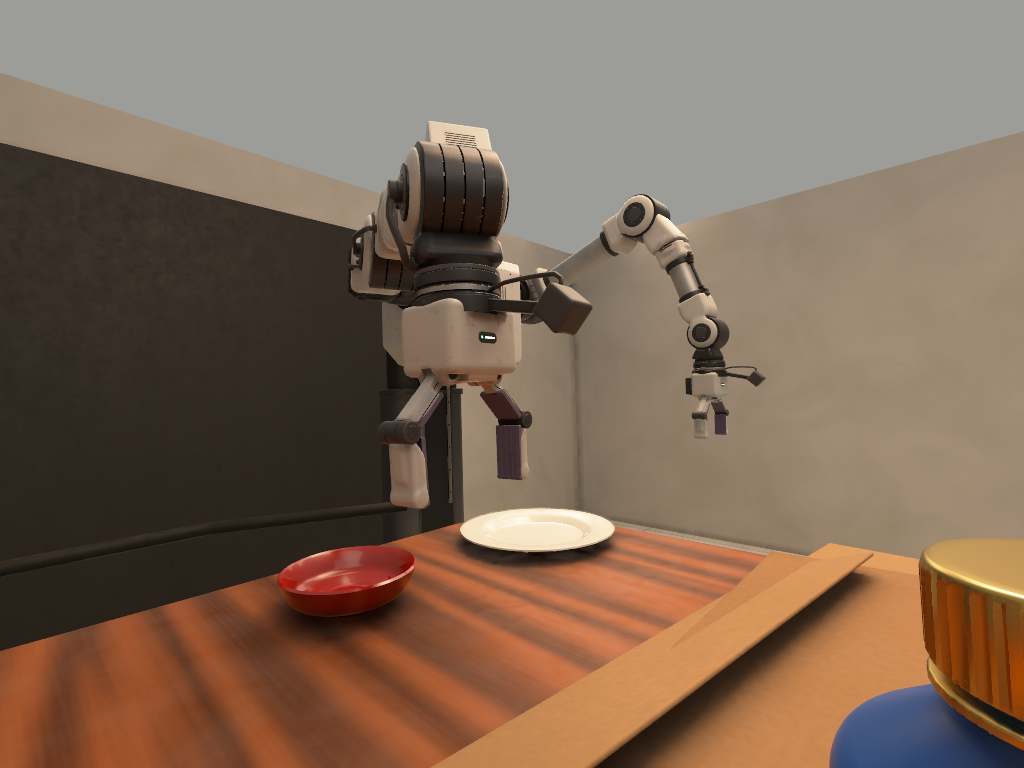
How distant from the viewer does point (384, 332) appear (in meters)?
1.126

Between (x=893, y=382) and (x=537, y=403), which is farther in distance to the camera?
(x=537, y=403)

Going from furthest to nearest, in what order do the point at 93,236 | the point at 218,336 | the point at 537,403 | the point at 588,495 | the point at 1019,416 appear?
the point at 588,495, the point at 537,403, the point at 1019,416, the point at 218,336, the point at 93,236

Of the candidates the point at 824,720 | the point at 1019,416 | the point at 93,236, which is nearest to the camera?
the point at 824,720

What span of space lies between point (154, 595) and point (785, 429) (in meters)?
2.941

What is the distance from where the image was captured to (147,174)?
1755mm

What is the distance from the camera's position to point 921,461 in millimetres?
2255

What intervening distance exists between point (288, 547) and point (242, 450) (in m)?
0.449

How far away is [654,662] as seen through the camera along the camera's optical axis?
0.276 meters

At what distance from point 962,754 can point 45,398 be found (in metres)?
2.060

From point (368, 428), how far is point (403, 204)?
6.729ft

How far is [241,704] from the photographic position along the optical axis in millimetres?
272

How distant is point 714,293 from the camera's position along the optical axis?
2.906m

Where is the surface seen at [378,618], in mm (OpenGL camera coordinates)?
(-103, -182, -374)

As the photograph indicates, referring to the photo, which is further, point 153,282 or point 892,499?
point 892,499

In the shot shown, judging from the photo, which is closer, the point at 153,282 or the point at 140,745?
the point at 140,745

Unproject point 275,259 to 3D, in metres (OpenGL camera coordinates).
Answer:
(-0.977, 0.514, -1.994)

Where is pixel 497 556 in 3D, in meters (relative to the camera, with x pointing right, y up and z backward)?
(-0.015, -0.182, -0.509)

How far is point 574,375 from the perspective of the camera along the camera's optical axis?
361.2 centimetres

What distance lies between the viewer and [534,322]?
135.5 cm

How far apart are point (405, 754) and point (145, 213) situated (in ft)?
6.724

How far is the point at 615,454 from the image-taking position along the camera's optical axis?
133.09 inches

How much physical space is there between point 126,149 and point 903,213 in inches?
129.21
